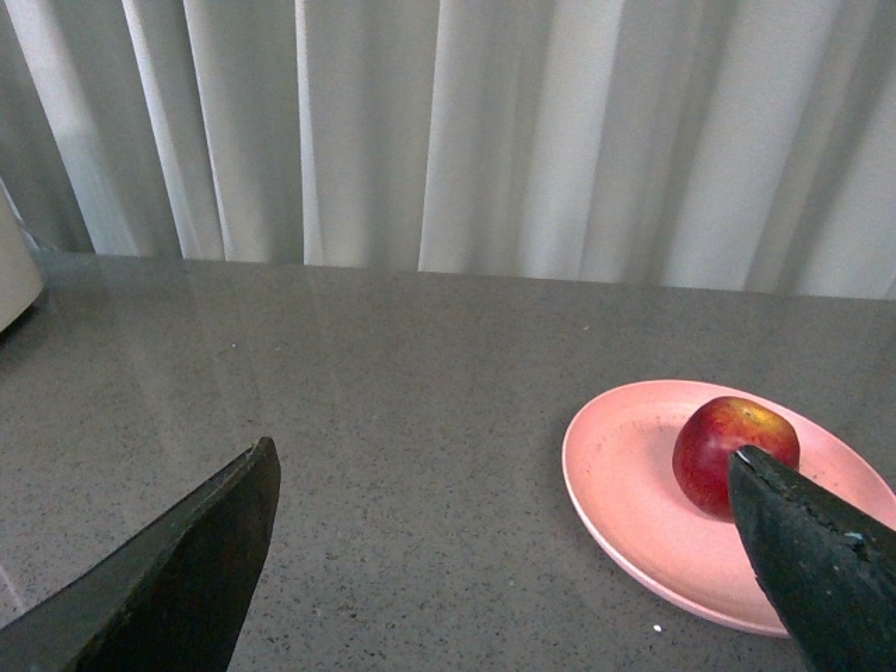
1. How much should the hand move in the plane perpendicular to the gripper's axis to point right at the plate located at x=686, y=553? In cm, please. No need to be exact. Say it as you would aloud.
Fifteen centimetres right, twenty-three centimetres down.
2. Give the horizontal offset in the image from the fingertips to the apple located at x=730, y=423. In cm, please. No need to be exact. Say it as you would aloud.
Eighteen centimetres right.
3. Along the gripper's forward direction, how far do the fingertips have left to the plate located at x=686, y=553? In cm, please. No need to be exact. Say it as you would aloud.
Seventeen centimetres.
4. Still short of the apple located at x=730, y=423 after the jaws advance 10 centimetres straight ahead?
Yes.
